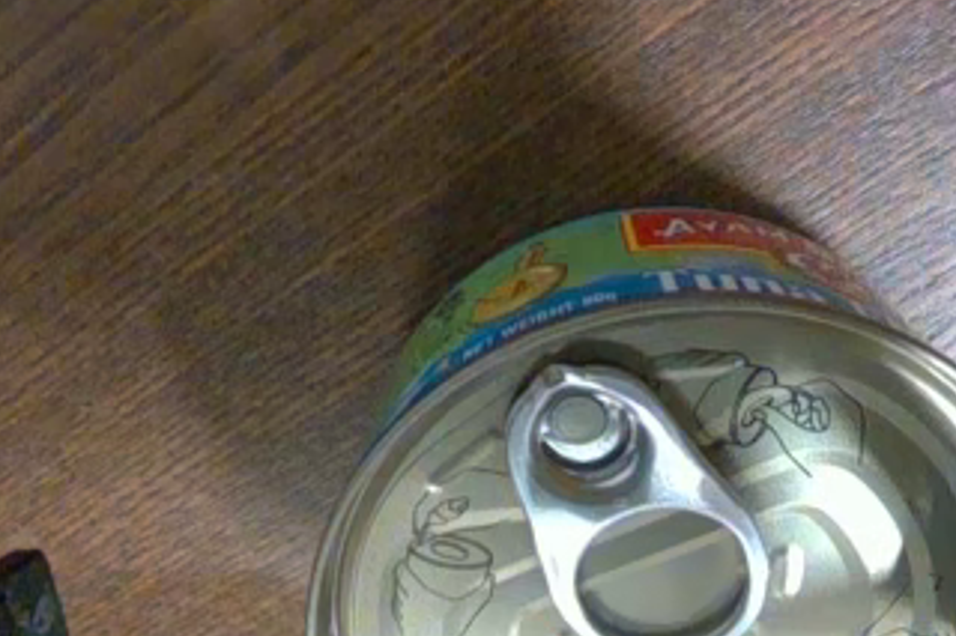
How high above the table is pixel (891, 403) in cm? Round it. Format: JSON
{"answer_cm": 3}
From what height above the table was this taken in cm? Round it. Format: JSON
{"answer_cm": 11}
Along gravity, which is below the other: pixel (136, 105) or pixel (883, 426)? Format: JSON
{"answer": "pixel (136, 105)"}
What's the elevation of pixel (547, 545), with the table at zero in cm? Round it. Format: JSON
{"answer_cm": 3}
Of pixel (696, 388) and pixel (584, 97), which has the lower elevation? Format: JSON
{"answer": "pixel (584, 97)"}
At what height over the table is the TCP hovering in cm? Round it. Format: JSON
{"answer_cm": 3}
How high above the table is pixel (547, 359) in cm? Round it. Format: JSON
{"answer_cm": 3}
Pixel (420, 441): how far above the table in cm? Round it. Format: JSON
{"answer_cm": 3}
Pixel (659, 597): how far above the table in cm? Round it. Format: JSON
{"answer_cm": 3}
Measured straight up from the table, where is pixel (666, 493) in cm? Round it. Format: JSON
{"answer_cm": 3}
